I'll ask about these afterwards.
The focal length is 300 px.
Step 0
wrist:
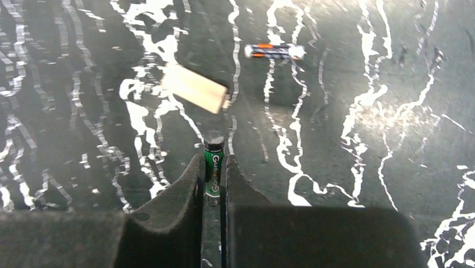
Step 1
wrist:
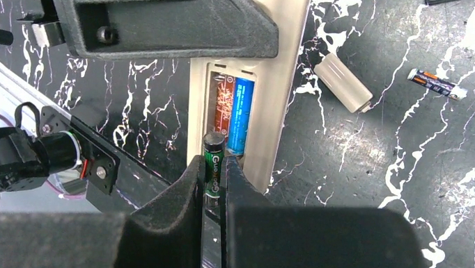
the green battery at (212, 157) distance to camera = 0.136 m
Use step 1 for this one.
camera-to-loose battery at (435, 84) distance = 0.238 m
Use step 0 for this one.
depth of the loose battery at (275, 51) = 0.222 m
